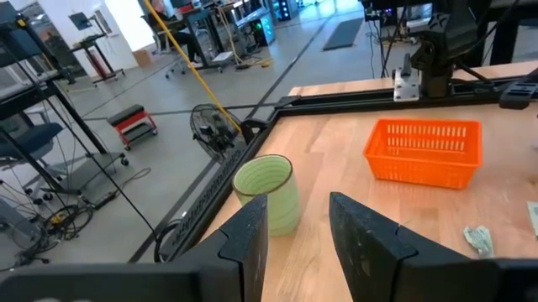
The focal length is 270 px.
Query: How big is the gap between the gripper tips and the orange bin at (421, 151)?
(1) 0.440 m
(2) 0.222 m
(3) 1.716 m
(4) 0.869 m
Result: 1
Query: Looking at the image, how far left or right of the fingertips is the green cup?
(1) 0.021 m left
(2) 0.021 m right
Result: 1
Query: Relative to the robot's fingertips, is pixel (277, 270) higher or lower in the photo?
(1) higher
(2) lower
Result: 2
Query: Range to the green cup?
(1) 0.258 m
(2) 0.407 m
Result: 2
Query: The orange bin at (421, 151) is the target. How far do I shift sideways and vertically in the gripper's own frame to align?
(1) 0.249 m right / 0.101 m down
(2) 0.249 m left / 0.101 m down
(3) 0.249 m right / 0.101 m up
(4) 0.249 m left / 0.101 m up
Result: 1
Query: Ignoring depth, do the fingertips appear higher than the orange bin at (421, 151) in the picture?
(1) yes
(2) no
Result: 2
